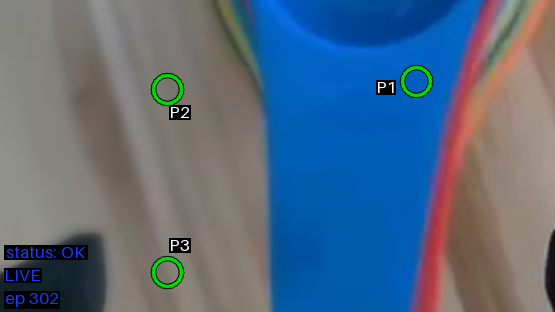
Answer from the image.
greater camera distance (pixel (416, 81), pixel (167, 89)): pixel (167, 89)
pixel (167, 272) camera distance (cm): 22.1
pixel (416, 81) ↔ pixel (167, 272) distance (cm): 11.9
